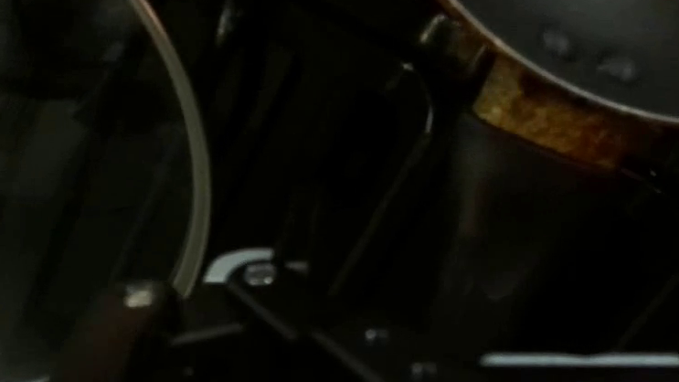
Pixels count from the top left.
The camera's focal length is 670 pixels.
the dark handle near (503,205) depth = 150 mm
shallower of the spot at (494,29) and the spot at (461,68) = The spot at (494,29)
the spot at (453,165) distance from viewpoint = 155 mm
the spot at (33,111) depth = 192 mm
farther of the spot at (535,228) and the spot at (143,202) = The spot at (143,202)
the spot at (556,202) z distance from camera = 150 mm
